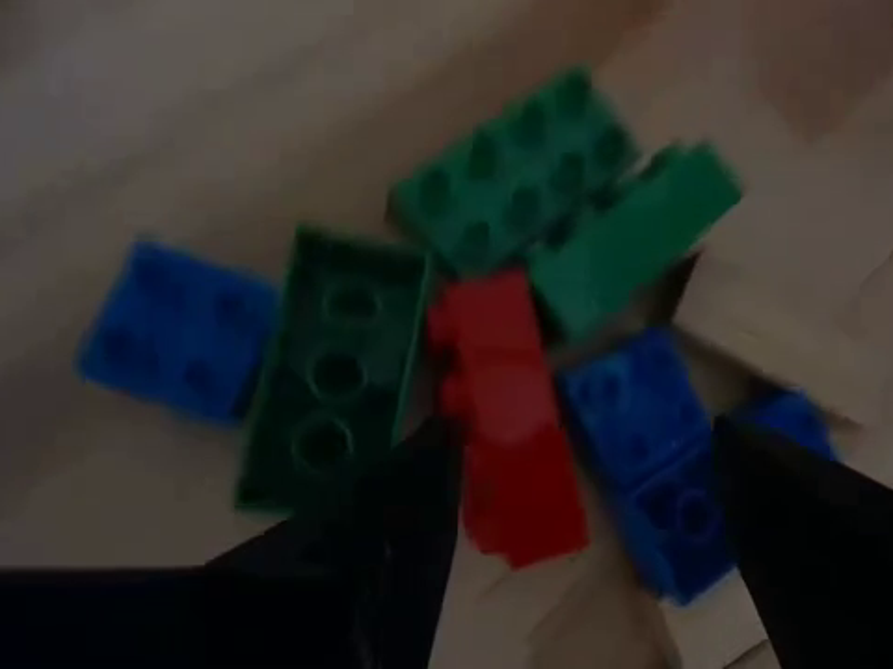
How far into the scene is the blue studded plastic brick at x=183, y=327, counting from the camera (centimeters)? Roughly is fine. 13 centimeters
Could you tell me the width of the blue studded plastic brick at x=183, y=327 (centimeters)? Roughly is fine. 3 centimeters
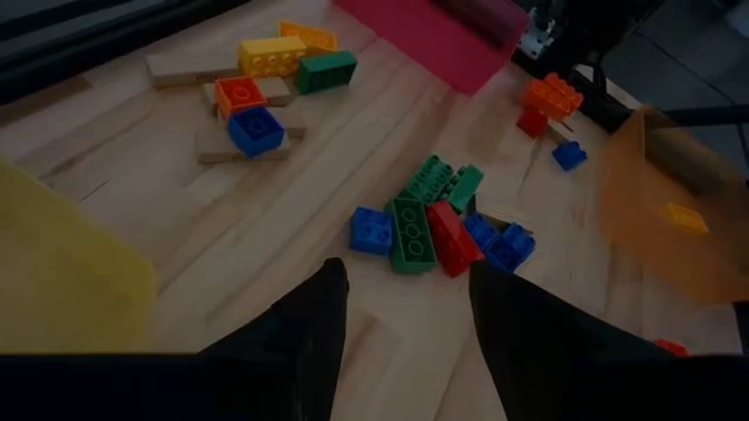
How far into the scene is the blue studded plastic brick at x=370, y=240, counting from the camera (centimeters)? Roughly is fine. 31 centimeters
